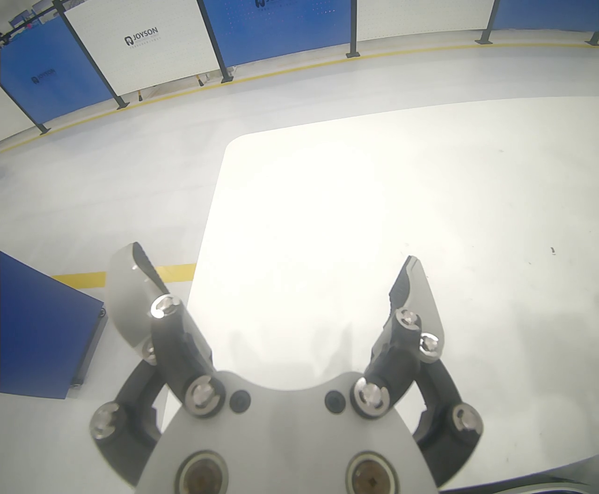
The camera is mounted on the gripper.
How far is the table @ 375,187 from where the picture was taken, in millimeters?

Looks like 375 mm.

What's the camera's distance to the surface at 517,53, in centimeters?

Somewhere near 193.4 cm.

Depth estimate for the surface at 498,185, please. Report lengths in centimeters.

Its depth is about 33.7 cm.

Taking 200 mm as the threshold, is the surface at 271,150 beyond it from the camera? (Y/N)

Y

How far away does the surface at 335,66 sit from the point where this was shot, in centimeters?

It's 225.0 cm away.

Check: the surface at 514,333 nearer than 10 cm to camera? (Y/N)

N

